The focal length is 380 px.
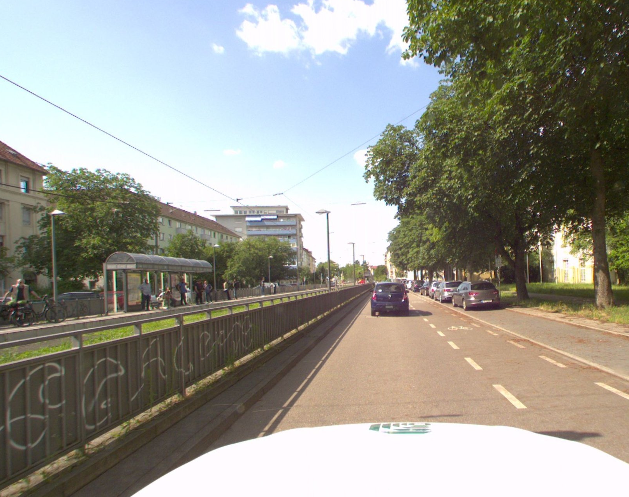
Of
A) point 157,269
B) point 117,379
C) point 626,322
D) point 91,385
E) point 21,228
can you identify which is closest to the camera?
point 91,385

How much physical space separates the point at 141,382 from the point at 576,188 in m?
14.6

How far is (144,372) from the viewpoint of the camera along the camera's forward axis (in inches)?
157

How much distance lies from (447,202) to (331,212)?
611cm

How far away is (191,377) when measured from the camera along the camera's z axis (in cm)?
483

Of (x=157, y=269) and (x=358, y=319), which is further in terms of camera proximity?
(x=157, y=269)

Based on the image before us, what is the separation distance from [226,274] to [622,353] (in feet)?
190

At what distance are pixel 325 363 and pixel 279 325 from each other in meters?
1.76

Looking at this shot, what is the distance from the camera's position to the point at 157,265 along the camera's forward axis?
22671 mm

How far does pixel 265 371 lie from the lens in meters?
6.23

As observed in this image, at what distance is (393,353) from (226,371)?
138 inches

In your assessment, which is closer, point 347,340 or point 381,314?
point 347,340

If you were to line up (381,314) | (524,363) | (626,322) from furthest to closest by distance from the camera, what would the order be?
(381,314) > (626,322) > (524,363)

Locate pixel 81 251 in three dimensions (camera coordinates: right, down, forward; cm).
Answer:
(-1987, 49, 3864)

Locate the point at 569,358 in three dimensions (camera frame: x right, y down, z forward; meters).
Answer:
(4.84, 2.05, 6.25)

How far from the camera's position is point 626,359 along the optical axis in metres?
5.61

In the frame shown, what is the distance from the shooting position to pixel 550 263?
51.0 m

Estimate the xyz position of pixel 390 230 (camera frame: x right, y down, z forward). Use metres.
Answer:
(16.16, -3.64, 77.51)

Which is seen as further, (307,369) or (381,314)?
(381,314)

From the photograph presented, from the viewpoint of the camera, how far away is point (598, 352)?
20.9ft

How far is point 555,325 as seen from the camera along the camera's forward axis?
1024cm

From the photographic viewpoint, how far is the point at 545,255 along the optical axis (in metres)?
49.8

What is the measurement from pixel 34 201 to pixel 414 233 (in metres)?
43.3
